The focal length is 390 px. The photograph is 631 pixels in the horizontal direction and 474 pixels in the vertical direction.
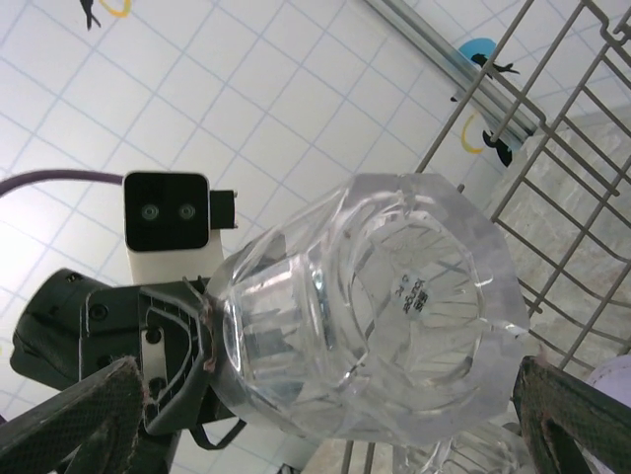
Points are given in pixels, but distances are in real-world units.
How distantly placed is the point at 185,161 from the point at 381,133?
0.320 meters

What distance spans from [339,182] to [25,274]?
19.74 inches

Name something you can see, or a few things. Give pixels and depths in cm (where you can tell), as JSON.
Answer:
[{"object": "tiled wall", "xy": [247, 89], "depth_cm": 59.8}, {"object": "clear cup", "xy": [380, 307]}]

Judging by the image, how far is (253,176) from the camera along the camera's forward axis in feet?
2.028

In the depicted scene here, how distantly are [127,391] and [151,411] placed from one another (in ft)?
0.248

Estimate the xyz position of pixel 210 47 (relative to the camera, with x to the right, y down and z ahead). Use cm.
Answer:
(-16.4, -28.6, 57.8)

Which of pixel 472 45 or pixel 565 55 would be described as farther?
pixel 472 45

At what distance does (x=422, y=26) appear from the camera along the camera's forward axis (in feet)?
1.990

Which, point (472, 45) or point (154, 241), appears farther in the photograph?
point (472, 45)

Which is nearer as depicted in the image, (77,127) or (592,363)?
(592,363)

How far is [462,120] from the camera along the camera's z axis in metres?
0.677

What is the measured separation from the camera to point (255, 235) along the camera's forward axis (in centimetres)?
63.2

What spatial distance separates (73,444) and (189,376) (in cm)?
6.4

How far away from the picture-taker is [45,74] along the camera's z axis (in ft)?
1.766

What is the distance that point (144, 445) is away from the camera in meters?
0.245

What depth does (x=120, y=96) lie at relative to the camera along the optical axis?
0.562 metres

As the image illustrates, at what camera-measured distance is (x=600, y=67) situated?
486 millimetres

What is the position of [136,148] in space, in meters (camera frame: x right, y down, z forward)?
(-0.275, -0.133, 0.576)
